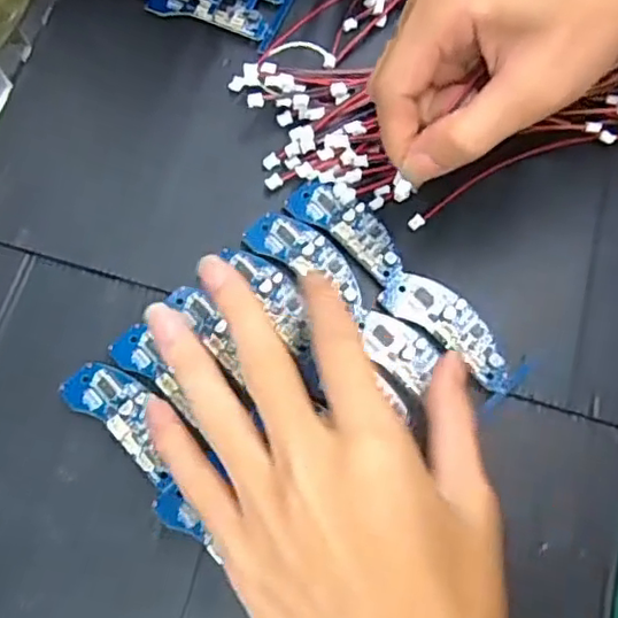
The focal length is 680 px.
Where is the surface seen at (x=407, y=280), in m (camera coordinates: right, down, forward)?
(0.046, -0.014, 0.314)

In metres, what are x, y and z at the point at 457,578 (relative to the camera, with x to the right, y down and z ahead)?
(0.045, 0.080, 0.208)

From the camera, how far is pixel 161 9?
354 millimetres

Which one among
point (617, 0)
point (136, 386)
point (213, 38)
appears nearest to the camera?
point (617, 0)

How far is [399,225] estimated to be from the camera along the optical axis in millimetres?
326

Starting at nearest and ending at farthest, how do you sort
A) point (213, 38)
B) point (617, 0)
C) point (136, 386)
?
1. point (617, 0)
2. point (136, 386)
3. point (213, 38)

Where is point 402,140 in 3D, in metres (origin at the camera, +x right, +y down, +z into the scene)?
(0.038, -0.068, 0.268)

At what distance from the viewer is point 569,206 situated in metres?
0.340

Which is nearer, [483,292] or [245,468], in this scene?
[245,468]

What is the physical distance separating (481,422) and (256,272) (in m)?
0.121

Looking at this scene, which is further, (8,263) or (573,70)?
(8,263)

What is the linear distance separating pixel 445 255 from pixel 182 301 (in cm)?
12.6

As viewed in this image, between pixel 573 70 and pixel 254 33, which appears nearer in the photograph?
pixel 573 70

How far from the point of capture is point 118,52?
0.359 meters

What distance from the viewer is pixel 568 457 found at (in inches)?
11.89

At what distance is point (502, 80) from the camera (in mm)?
243

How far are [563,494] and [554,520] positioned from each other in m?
0.012

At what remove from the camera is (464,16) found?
23.4cm

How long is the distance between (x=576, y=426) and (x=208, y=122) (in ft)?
0.765

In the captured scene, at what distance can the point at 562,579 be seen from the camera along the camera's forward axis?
28.8 cm

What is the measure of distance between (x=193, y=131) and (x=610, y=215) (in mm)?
219

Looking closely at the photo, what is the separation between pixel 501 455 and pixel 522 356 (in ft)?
0.152

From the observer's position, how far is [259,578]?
0.223 meters
